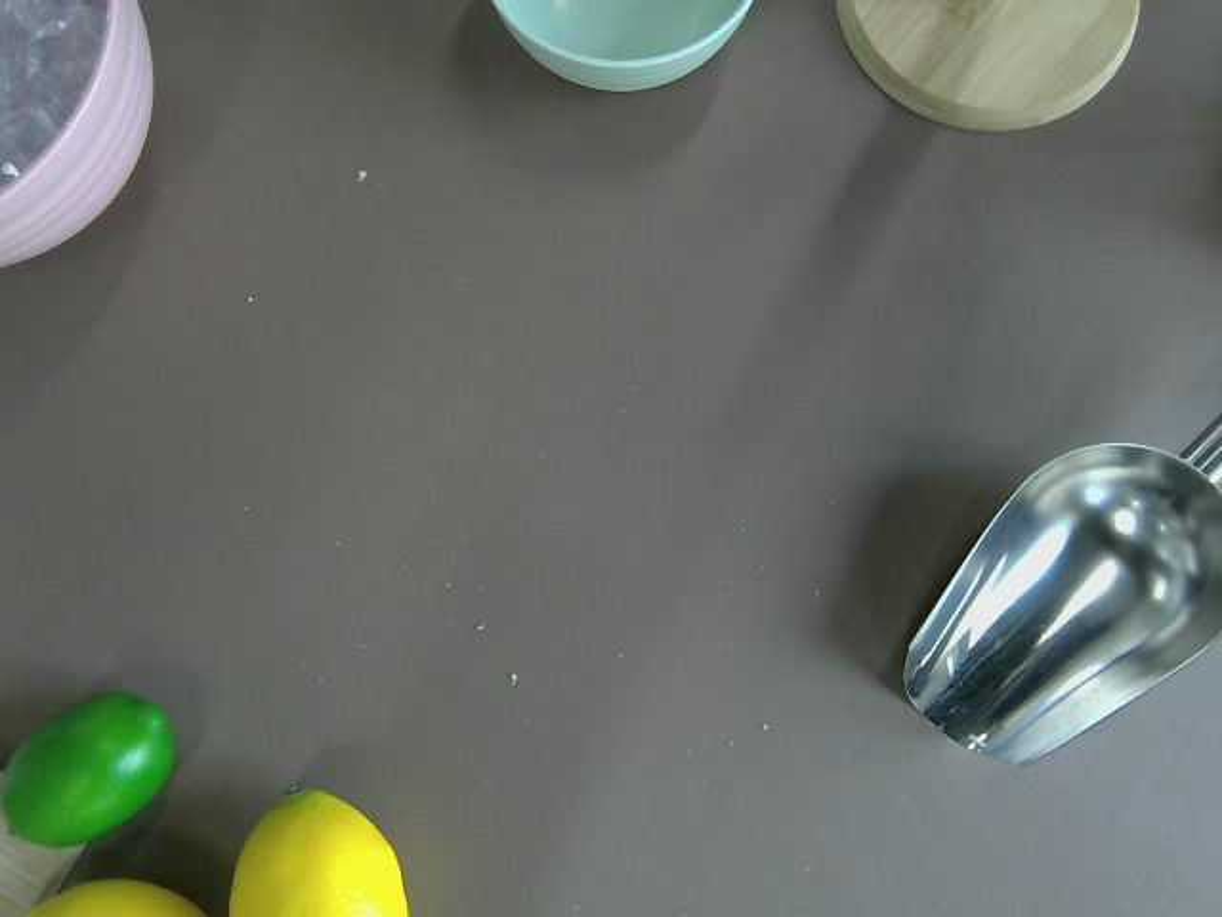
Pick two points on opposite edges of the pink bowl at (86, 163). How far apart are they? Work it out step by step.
True size ~ 11.2 cm
Edge pixels: (20, 260), (147, 40)
Size in pixels = sqrt((147 - 20)**2 + (260 - 40)**2) = 254 px
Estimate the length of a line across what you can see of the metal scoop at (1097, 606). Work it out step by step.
True size ~ 9.6 cm
Edge pixels: (1020, 488), (1149, 686)
Size in pixels = sqrt((1149 - 1020)**2 + (686 - 488)**2) = 236 px
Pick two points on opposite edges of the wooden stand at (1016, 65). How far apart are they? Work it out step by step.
True size ~ 12.5 cm
Edge pixels: (862, 65), (1119, 65)
Size in pixels = 1119 - 862 = 257 px
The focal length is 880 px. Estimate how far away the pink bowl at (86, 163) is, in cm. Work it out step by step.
Depth = focal length * true size / size in pixels = 880 * 11.2 / 254 = 38.8 cm
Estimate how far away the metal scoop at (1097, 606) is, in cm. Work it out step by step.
Depth = focal length * true size / size in pixels = 880 * 9.6 / 236 = 35.8 cm
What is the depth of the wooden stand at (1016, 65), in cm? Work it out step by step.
Depth = focal length * true size / size in pixels = 880 * 12.5 / 257 = 42.8 cm
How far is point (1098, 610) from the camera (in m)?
0.374
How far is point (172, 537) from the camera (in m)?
0.411
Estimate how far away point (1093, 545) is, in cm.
38.1
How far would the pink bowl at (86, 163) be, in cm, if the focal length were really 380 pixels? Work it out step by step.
Depth = focal length * true size / size in pixels = 380 * 11.2 / 254 = 16.8 cm
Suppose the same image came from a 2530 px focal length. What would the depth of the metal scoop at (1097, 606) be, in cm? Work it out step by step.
Depth = focal length * true size / size in pixels = 2530 * 9.6 / 236 = 102.9 cm
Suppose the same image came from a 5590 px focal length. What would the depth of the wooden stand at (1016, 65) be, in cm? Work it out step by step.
Depth = focal length * true size / size in pixels = 5590 * 12.5 / 257 = 271.9 cm
